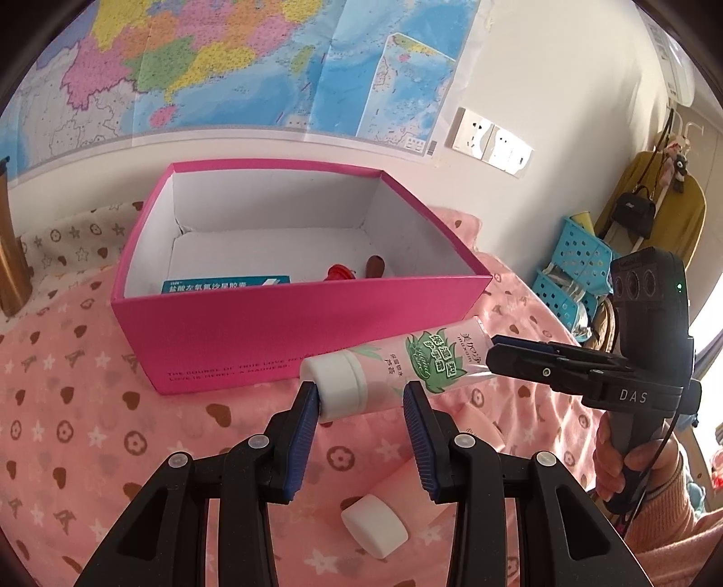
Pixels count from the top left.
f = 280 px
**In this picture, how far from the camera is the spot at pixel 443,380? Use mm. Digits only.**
148

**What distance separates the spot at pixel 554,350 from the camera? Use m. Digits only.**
0.183

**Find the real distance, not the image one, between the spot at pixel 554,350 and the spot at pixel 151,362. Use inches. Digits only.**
11.7

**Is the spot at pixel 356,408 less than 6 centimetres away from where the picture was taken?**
Nope

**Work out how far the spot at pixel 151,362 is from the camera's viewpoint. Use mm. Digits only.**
147

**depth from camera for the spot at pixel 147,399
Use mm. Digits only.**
166

